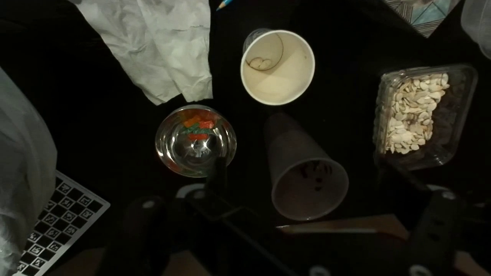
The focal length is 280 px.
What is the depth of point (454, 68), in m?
0.430
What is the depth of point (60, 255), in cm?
55.3
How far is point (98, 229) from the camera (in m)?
0.561
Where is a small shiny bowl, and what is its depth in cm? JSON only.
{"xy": [170, 157], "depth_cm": 43.1}
